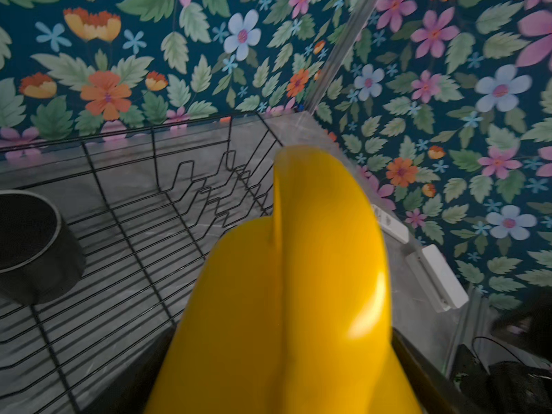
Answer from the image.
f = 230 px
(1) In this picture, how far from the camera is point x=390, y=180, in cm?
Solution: It's 72.6 cm away.
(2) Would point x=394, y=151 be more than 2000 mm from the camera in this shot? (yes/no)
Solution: No.
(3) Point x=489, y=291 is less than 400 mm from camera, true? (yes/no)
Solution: No.
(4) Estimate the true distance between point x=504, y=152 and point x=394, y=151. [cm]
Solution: I'd say 24.3 cm.
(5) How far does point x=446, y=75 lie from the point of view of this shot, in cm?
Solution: Close to 54.4 cm.
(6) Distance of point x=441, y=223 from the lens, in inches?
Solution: 26.1 in.
